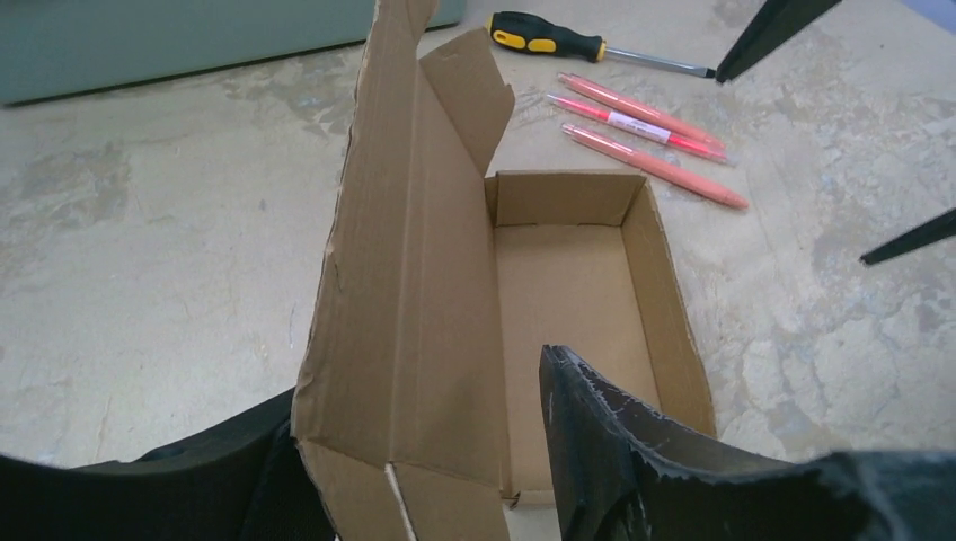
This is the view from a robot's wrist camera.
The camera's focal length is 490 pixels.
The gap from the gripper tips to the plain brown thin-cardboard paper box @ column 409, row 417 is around 1.2 inches.
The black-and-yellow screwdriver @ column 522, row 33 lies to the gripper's right.
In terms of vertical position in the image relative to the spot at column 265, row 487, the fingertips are further up.
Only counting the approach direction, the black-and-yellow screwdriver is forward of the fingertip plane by 13.5 inches.
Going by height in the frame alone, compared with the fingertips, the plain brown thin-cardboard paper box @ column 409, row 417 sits lower.
